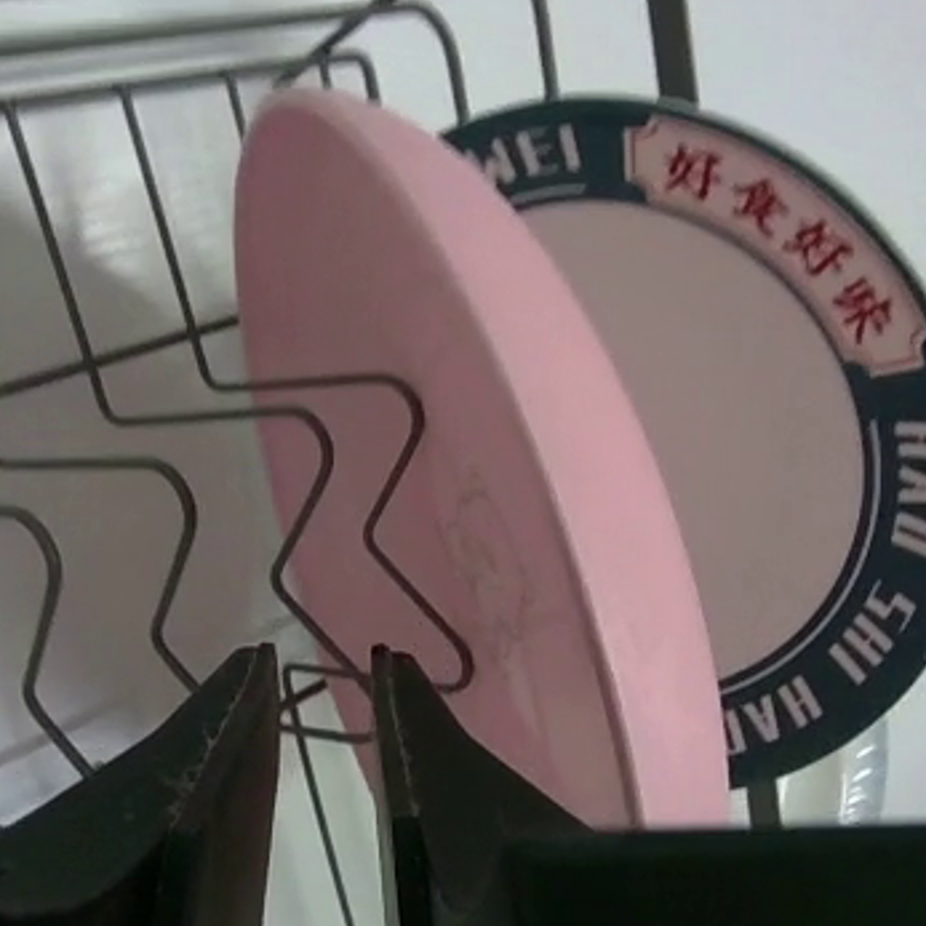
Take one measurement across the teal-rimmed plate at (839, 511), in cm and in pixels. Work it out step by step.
Real size ≈ 14.6 cm
Edges: (637, 99), (901, 697)
Size in pixels = sqrt((901 - 637)^2 + (697 - 99)^2) = 654 px
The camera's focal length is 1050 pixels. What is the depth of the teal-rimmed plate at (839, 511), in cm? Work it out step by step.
Depth = focal length * real size / size in pixels = 1050 * 14.6 / 654 = 23.4 cm
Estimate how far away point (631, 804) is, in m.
0.146
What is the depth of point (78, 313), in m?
0.268
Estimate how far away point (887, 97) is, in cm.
50.4
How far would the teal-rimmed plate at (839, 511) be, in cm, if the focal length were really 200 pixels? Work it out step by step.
Depth = focal length * real size / size in pixels = 200 * 14.6 / 654 = 4.5 cm
